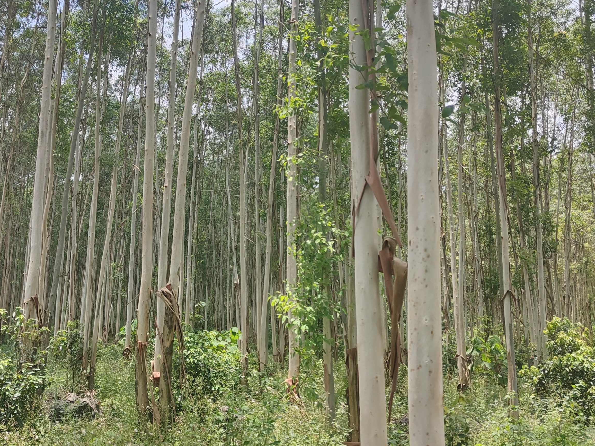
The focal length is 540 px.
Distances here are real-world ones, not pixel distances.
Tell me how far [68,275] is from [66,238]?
4.08 metres

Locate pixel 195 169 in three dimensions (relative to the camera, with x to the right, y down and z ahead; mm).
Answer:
(-3505, -1852, 18089)

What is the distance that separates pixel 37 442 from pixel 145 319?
5.76 ft

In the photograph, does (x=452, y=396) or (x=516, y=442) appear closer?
(x=516, y=442)

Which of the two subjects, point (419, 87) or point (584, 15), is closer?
point (419, 87)

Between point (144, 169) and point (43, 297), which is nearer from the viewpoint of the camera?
point (144, 169)

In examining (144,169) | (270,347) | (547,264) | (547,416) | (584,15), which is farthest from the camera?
(270,347)

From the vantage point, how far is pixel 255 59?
15.2 metres

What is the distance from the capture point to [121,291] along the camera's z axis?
23315 millimetres

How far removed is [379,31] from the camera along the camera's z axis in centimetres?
314

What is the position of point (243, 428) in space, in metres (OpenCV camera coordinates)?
(-0.55, 2.02, 5.35)

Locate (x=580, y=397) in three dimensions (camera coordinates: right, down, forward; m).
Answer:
(5.18, 3.21, 10.45)

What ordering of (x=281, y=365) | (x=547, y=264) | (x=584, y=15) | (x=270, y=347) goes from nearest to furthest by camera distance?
(x=584, y=15), (x=281, y=365), (x=547, y=264), (x=270, y=347)

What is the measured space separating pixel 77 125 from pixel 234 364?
20.6 ft

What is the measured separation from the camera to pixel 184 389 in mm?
6971

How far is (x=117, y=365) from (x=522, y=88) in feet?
37.2

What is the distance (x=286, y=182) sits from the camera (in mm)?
11525

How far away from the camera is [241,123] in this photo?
1490cm

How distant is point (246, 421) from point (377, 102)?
3.69 meters

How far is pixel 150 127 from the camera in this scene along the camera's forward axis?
7.35 metres

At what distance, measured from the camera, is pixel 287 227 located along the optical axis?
10.3 meters

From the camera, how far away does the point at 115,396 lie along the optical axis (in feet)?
30.4

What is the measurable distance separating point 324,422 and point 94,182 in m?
9.80
